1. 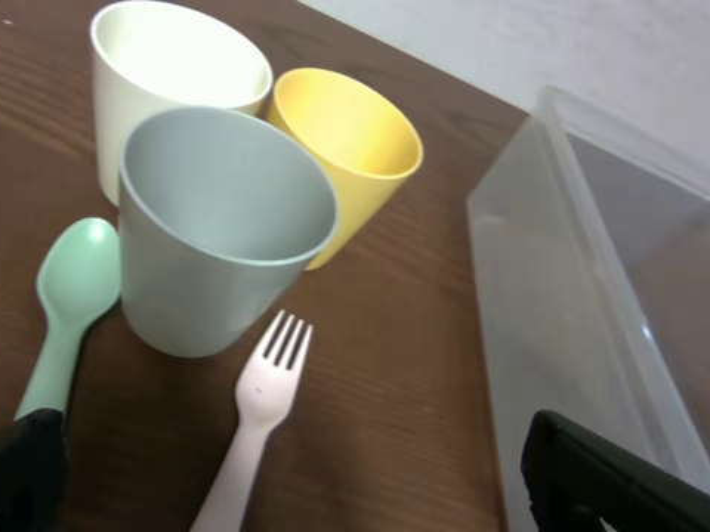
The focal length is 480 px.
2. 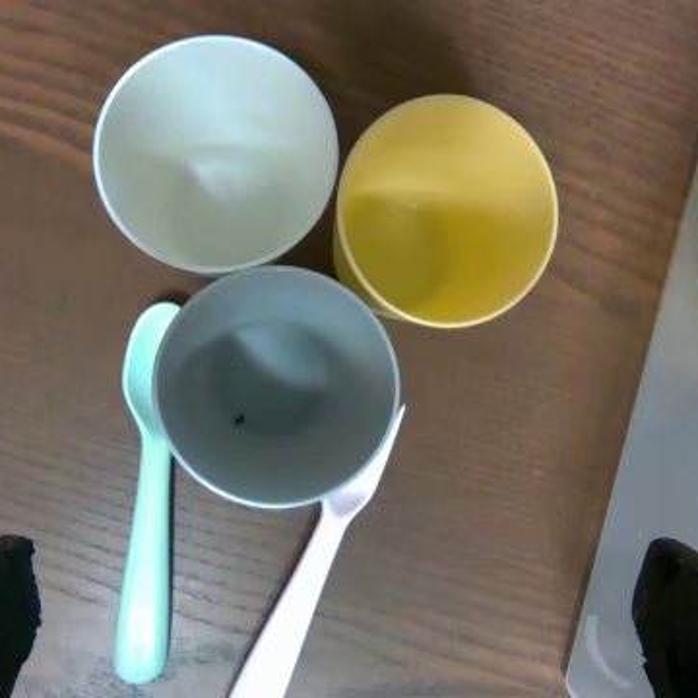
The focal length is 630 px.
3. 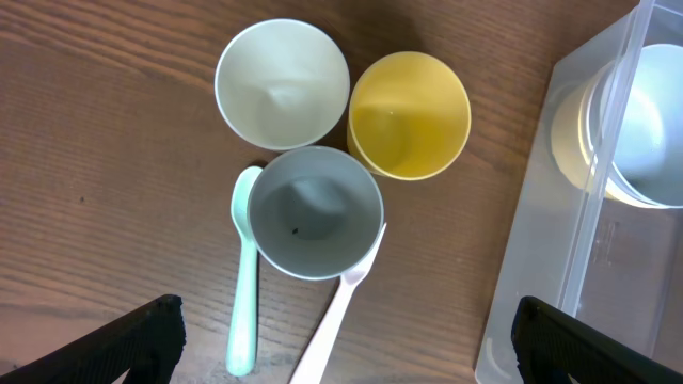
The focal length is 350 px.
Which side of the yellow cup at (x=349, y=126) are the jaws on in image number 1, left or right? left
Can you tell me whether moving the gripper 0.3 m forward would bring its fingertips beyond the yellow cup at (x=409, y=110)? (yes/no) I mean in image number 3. yes
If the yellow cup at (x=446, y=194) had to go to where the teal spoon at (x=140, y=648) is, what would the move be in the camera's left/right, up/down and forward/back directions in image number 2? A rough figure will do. 0.13 m to the left, 0.19 m down and 0.01 m back
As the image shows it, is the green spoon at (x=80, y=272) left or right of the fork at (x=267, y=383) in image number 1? left
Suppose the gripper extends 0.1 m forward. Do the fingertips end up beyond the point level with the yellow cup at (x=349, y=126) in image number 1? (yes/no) no
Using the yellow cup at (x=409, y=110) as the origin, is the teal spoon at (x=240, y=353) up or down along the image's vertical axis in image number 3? down
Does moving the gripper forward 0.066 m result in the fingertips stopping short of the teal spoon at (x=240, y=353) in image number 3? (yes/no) yes
